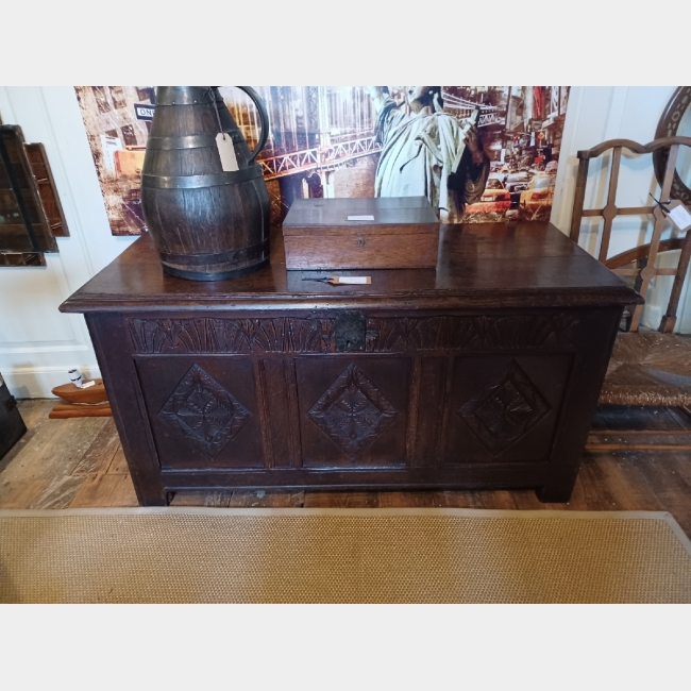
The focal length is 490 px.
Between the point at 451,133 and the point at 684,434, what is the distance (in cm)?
144

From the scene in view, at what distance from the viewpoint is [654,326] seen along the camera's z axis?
2.20 m

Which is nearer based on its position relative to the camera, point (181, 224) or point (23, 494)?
point (181, 224)

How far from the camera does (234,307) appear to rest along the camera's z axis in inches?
52.3

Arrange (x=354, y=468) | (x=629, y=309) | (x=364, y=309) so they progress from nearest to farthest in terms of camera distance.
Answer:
(x=364, y=309) → (x=354, y=468) → (x=629, y=309)

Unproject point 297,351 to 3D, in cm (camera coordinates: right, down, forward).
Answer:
(-14, 2, 142)

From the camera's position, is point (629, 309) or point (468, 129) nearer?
point (468, 129)

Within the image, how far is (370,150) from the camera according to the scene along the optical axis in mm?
1746

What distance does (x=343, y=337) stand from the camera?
139cm

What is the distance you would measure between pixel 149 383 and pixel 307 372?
19.2 inches

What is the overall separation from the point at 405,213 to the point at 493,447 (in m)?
0.81

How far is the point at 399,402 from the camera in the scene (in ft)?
5.01

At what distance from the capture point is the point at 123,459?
194 centimetres

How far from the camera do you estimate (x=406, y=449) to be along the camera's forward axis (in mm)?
1616

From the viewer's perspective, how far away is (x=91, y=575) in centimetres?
150

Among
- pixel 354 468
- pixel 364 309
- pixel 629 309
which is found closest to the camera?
pixel 364 309

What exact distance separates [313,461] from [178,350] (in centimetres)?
58

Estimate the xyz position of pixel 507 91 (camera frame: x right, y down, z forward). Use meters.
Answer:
(0.55, -0.87, 1.66)

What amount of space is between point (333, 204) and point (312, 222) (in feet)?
0.81

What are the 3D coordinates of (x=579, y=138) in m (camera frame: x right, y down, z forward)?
(0.86, -0.76, 1.79)

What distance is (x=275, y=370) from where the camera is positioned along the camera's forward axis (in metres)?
1.46

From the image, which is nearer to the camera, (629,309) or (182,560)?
(182,560)

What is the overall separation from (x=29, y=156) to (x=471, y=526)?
2068 mm
